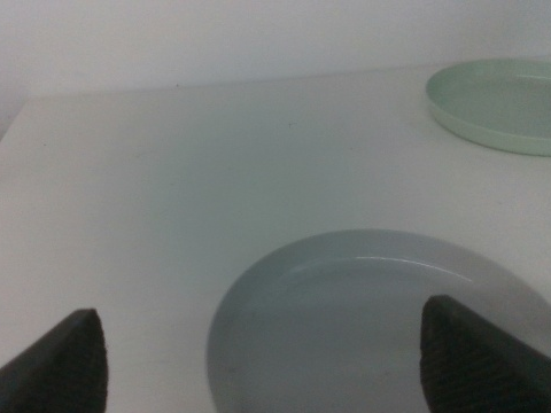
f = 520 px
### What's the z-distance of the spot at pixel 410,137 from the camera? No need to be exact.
19 inches

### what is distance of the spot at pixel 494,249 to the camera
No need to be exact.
14 inches

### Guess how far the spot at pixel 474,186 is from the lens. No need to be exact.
16 inches

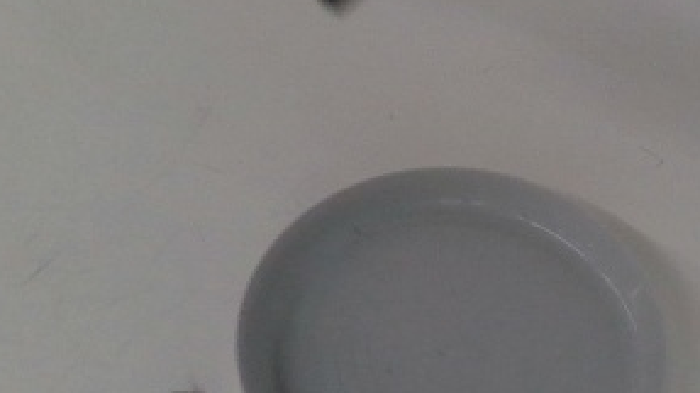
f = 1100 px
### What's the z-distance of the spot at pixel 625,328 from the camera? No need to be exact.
19 inches

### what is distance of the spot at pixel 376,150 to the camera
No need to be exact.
23 inches

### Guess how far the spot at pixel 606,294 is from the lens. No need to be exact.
20 inches

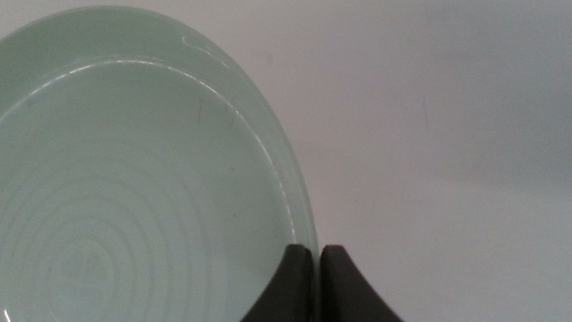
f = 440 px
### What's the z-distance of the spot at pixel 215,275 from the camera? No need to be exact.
6 inches

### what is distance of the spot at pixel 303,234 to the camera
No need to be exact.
9 inches

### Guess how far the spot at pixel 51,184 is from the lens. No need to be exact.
7 inches

